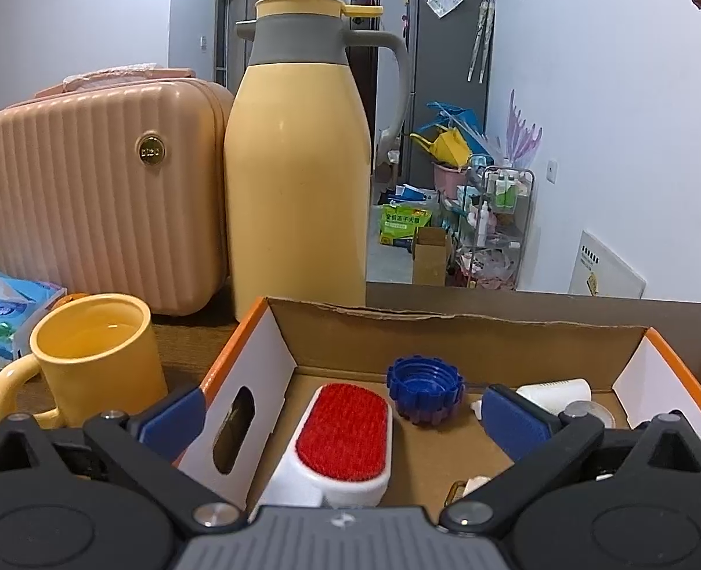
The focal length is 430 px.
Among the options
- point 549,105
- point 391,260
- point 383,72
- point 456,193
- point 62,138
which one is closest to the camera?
point 62,138

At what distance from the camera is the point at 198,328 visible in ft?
1.352

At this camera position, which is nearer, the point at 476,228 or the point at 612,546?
the point at 612,546

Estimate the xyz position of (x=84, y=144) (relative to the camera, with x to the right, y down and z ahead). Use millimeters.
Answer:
(-243, -128, 328)

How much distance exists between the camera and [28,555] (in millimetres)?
39

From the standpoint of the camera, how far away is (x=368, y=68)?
392.2 centimetres

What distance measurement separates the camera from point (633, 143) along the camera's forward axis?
3.328ft

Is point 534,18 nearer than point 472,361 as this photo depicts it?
No

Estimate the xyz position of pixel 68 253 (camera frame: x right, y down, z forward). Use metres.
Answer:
(-0.286, -0.032, 0.374)

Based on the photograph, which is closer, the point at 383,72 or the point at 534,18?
the point at 534,18

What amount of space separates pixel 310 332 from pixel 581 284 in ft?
4.144

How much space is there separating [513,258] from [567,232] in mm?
509

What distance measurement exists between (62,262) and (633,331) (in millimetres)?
542

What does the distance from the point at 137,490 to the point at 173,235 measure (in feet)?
1.097

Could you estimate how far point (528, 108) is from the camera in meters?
1.868

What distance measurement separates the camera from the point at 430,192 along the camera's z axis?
273.3cm

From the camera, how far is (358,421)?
24.3cm

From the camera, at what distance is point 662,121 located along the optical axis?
85.9 centimetres

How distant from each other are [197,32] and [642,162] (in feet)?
9.088

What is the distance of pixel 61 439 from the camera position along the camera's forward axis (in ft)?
0.266

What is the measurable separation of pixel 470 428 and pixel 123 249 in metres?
0.343

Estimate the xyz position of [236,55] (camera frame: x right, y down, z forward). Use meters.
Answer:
(-1.044, -2.110, 3.500)

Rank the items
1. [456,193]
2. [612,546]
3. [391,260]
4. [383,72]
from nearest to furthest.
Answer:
[612,546]
[456,193]
[391,260]
[383,72]
